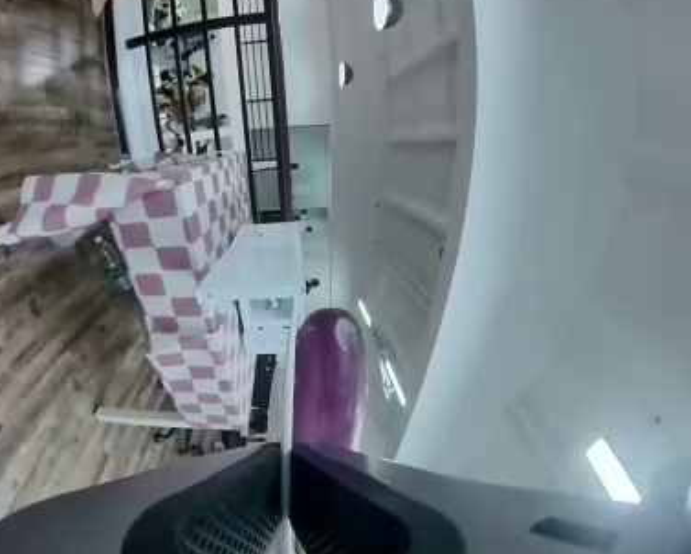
Prompt: Which is closest to the camera between the spot at (x=171, y=222) and the eggplant near (x=327, y=376)? Answer in a sentence.
Response: Measured from the camera, the closer of the spot at (x=171, y=222) and the eggplant near (x=327, y=376) is the eggplant near (x=327, y=376).

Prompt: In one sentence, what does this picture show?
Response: It shows a sideways wrist-camera view of a gripper by a shiny purple eggplant-like object, with a checkered cloth and a wood-look floor in the room beyond.

Prompt: Which sits further from the lens, the spot at (x=510, y=386) or the spot at (x=59, y=94)? Answer in a sentence.
Response: Seen from the camera, of the spot at (x=59, y=94) and the spot at (x=510, y=386) the further one is the spot at (x=510, y=386).

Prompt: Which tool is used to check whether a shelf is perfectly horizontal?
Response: A spirit level

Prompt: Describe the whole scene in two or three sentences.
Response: The view is turned sideways and shows a room with a wood-look floor, pale walls and a ceiling with bright lights. A checkered pink and white cloth covers a table with a white piece of furniture near it, and a shiny purple object like an eggplant is near the dark gripper fingers. Dark bars stand at the top left, with a jumble of things behind them.

Prompt: Distance from camera to the spot at (x=184, y=299): does it exceed 40 cm? True or false?
Response: True

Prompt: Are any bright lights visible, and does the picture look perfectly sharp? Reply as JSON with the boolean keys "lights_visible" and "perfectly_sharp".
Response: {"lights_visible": true, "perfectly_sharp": false}

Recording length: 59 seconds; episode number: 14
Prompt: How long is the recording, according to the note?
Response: The recording is 59 seconds long.

